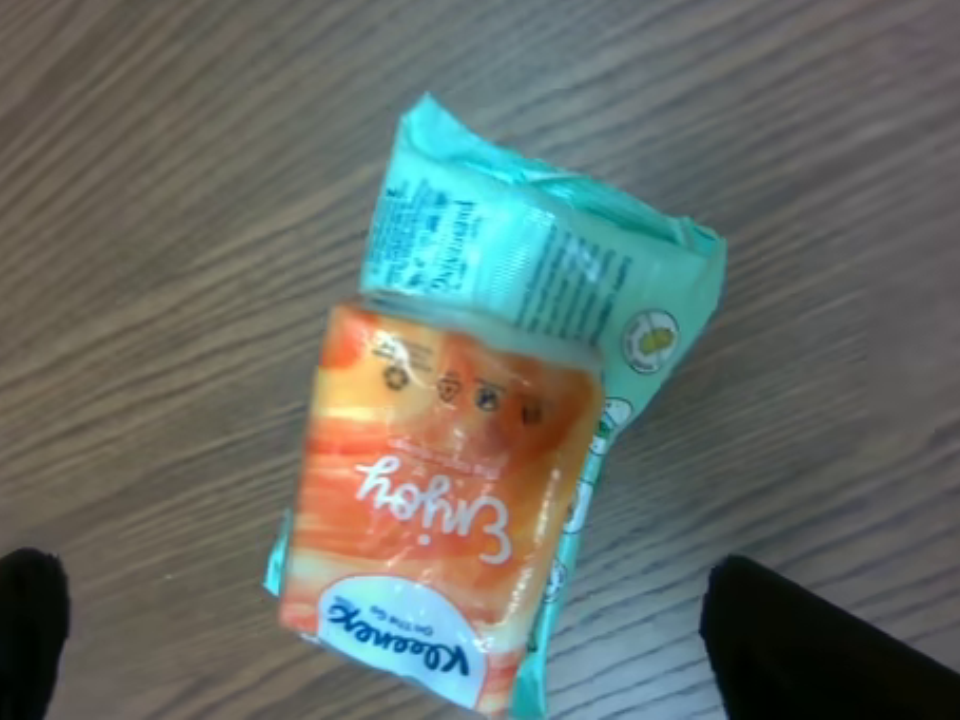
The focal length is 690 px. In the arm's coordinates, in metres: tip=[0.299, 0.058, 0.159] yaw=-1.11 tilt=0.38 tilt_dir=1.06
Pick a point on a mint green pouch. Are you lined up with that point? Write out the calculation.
Mint green pouch: pixel (509, 241)
Where the gripper would land: (432, 497)
Error right in the picture ~ 0.012 m
Error up in the picture ~ 0.049 m
Picture right, in the arm's axes = (cos(yaw), sin(yaw)) = (cos(-1.11), sin(-1.11)) = (0.445, -0.896)
Picture up, in the arm's axes = (-sin(yaw), cos(yaw)) = (0.896, 0.445)
Move = error right * picture right + error up * picture up = 0.012 * (0.445, -0.896) + 0.049 * (0.896, 0.445) = (0.049, 0.011) m
New position = tip + move = (0.299, 0.058) + (0.049, 0.011) = (0.348, 0.069) m
Length of the move = sqrt(0.049**2 + 0.011**2) = 0.050 m
Lined up (within 0.02 m)? 0.050 >= 0.02, so no
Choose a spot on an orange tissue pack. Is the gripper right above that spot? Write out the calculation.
Orange tissue pack: pixel (458, 402)
Where the gripper would land: (432, 497)
Error right in the picture ~ 0.005 m
Error up in the picture ~ 0.019 m
Picture right, in the arm's axes = (cos(yaw), sin(yaw)) = (cos(-1.11), sin(-1.11)) = (0.445, -0.896)
Picture up, in the arm's axes = (-sin(yaw), cos(yaw)) = (0.896, 0.445)
Move = error right * picture right + error up * picture up = 0.005 * (0.445, -0.896) + 0.019 * (0.896, 0.445) = (0.019, 0.004) m
New position = tip + move = (0.299, 0.058) + (0.019, 0.004) = (0.318, 0.062) m
Length of the move = sqrt(0.019**2 + 0.004**2) = 0.019 m
Lined up (within 0.02 m)? 0.019 < 0.02, so yes
